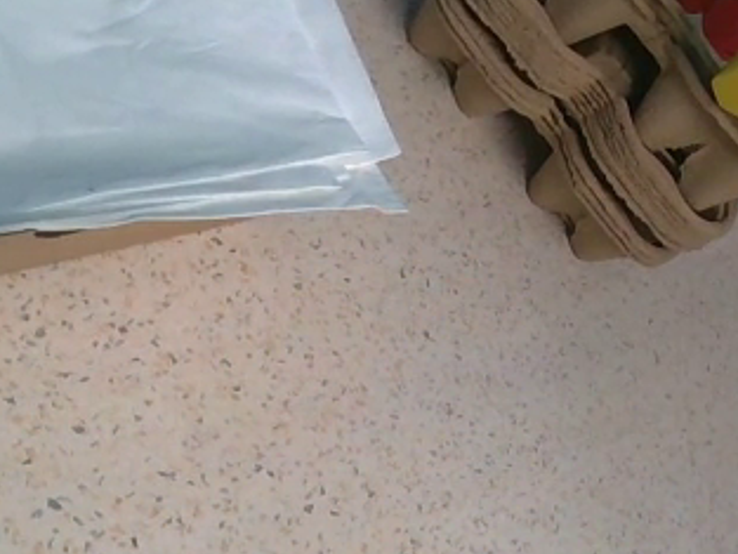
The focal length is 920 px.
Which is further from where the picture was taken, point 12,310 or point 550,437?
point 550,437

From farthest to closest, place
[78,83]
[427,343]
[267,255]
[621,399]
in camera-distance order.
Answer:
[621,399], [427,343], [267,255], [78,83]

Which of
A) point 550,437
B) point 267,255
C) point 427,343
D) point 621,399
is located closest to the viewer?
point 267,255

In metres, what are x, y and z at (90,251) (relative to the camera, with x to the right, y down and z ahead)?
(-0.097, -0.009, 0.337)

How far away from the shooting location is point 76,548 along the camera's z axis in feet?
0.996

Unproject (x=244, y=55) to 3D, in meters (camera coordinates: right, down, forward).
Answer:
(-0.045, -0.081, 0.349)

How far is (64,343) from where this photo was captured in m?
0.328

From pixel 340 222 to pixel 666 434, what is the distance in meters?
0.245

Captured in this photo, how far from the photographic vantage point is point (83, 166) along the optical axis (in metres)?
0.302

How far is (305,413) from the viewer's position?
0.377 meters

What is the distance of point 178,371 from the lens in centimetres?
35.0

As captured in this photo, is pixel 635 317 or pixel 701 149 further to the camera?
pixel 635 317

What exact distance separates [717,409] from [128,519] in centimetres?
40.4

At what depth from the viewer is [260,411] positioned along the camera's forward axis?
365mm

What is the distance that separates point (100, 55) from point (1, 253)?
80mm

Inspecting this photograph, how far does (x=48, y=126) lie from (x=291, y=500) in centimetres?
16.0

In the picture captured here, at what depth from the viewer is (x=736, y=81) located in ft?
1.287

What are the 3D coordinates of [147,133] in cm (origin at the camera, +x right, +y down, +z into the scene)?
(-7.3, -4.8, 32.0)

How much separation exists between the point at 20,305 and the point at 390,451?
15.9 cm

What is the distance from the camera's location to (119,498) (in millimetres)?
318

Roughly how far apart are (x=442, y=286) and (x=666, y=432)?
183 millimetres

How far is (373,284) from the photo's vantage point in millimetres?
428

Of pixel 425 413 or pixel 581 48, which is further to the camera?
pixel 581 48
